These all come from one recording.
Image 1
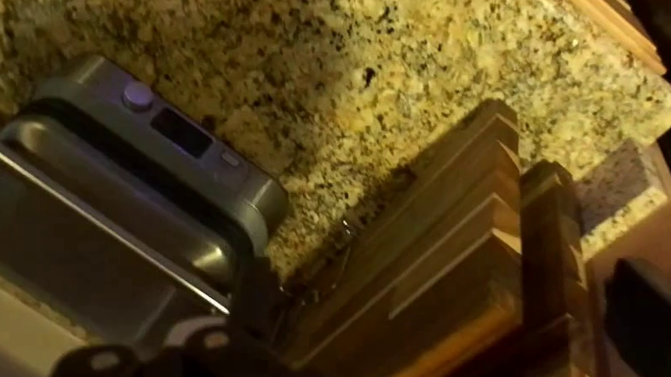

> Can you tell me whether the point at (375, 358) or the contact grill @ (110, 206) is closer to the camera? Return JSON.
{"result": "point at (375, 358)"}
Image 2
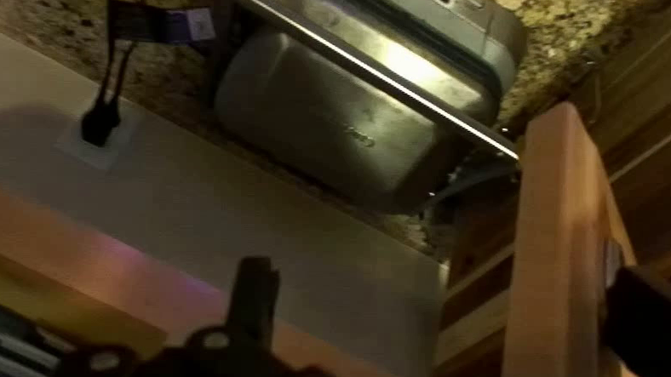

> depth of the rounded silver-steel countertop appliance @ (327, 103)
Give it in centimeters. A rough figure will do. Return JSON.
{"result_cm": 68}
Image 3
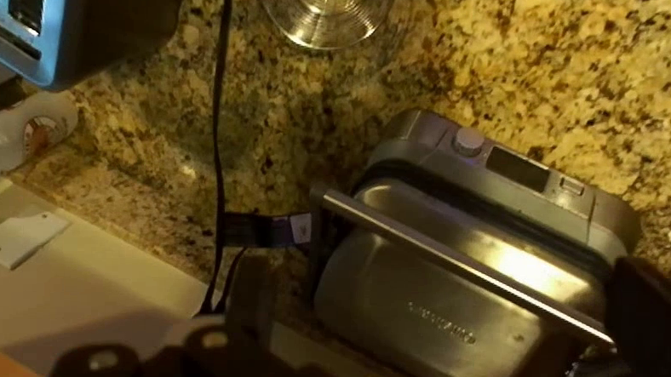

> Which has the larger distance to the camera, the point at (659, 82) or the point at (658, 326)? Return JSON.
{"result": "point at (659, 82)"}
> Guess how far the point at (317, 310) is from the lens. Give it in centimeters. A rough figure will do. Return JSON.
{"result_cm": 75}
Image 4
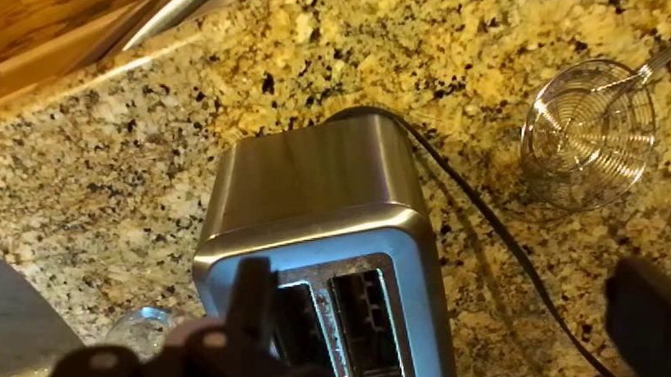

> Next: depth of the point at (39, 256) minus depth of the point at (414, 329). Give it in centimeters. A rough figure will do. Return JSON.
{"result_cm": 20}
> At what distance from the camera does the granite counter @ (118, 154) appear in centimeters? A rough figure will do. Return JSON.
{"result_cm": 64}
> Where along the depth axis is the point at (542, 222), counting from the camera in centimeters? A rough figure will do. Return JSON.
{"result_cm": 68}
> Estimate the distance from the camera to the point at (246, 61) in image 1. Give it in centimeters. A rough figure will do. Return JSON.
{"result_cm": 67}
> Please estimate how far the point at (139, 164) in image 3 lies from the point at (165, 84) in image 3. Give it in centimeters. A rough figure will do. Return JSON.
{"result_cm": 16}
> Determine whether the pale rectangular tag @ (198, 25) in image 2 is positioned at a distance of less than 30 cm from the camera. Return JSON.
{"result": false}
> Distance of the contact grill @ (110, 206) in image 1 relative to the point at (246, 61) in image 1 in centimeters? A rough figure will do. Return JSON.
{"result_cm": 21}
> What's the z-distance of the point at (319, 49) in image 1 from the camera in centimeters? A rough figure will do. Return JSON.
{"result_cm": 65}
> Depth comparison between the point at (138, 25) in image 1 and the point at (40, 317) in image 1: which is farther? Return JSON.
{"result": "point at (40, 317) in image 1"}
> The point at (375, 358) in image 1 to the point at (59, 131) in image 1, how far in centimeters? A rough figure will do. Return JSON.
{"result_cm": 40}
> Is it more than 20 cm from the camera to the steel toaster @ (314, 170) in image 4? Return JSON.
{"result": true}
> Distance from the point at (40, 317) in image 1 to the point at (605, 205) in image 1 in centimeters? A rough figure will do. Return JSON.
{"result_cm": 68}
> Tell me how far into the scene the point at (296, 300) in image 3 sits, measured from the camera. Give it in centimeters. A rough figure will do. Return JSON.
{"result_cm": 86}
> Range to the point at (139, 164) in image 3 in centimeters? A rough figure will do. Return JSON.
{"result_cm": 96}
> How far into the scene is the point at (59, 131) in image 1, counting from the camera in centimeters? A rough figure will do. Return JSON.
{"result_cm": 62}
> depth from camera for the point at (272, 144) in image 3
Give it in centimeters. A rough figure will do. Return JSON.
{"result_cm": 83}
